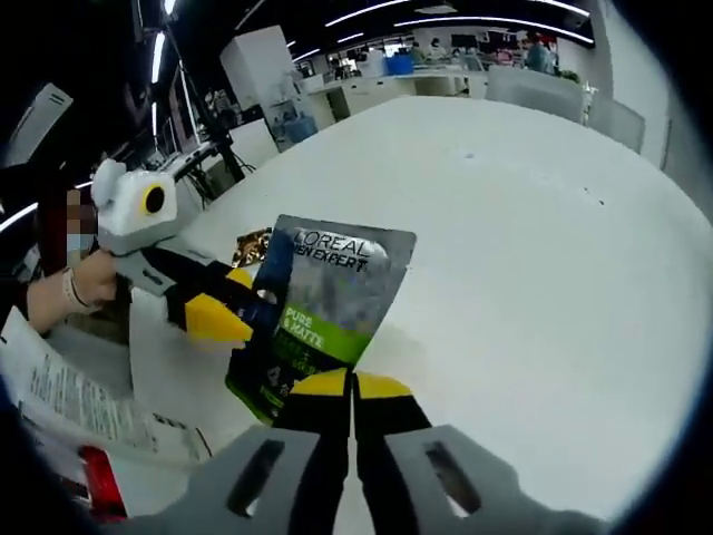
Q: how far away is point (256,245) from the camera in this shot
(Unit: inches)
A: 11.4 in
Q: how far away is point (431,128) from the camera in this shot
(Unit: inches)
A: 16.9 in
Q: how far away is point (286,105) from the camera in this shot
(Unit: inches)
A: 122.4 in
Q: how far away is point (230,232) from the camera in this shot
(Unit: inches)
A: 13.5 in
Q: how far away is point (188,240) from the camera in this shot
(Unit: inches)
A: 15.3 in
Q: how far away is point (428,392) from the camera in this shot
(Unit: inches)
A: 5.1 in
